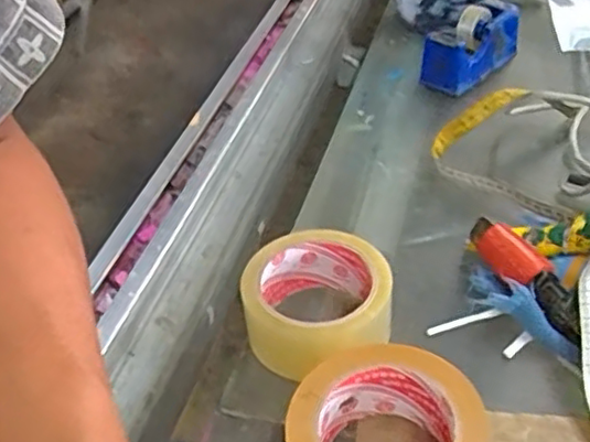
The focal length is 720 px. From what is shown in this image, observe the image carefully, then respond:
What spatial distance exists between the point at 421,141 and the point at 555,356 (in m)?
0.265

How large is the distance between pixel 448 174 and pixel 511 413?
25.2 centimetres

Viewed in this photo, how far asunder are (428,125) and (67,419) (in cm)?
53.3

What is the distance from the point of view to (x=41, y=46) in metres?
0.331

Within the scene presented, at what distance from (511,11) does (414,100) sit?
152mm

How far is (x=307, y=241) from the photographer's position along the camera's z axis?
1.698 ft

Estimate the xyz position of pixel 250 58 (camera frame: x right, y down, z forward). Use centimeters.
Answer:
(-4.8, -18.1, 80.5)

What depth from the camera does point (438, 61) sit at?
0.751 metres

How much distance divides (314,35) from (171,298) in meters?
0.450

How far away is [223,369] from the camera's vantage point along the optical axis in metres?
0.499

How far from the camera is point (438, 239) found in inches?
22.79

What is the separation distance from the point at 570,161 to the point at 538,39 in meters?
0.243

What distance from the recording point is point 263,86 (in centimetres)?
75.1

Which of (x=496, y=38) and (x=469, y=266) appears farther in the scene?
(x=496, y=38)

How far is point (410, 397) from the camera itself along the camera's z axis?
44.2 cm

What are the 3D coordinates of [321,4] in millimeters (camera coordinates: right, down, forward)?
(34, -273, 903)

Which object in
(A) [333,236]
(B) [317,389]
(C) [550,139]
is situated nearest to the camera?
(B) [317,389]

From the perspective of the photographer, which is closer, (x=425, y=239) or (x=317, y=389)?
(x=317, y=389)

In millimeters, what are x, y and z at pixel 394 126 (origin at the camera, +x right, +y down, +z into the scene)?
(100, -95, 712)

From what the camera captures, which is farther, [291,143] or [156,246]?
[291,143]

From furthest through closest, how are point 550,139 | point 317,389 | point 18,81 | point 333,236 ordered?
point 550,139, point 333,236, point 317,389, point 18,81

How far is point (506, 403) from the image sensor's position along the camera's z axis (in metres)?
0.466

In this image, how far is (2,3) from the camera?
1.018 ft
